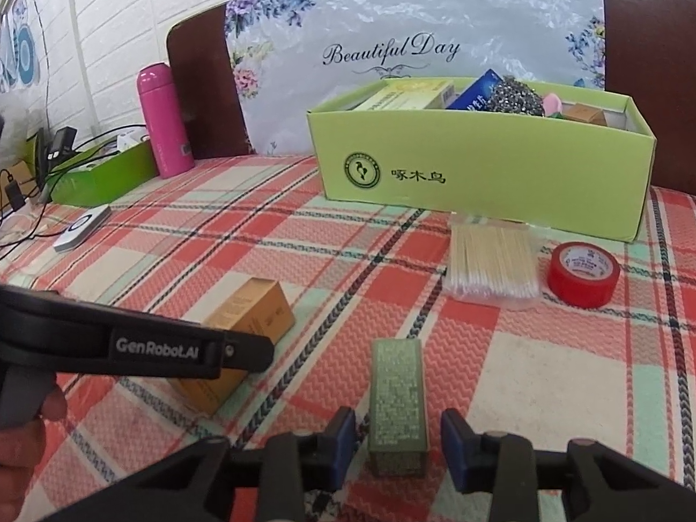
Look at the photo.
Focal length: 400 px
Query: From the camera's own point of view, is the cotton swab pack toward its right or left?
(1) right (2) left
Result: (1) right
Query: Which way should the camera pan to push the cotton swab pack out of the frame as quickly as possible: right or left?
(1) left (2) right
Result: (1) left
